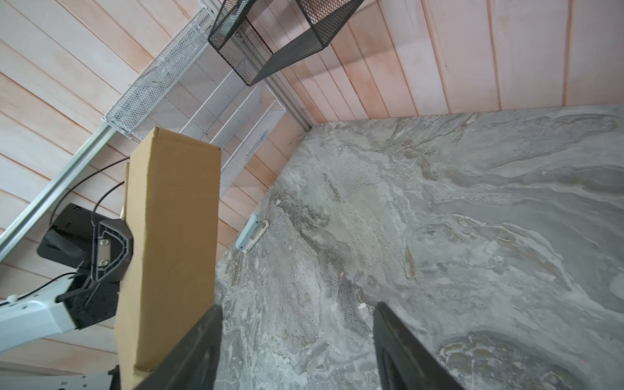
What depth would a depth sensor at the camera report for the paper box near <172, 219>? Measure in cm. Answer: It's about 17.0 cm away.
What's the sideways correction so the jaws line up with the paper box near <172, 219>? Measure in cm. Answer: Approximately 10.0 cm left.
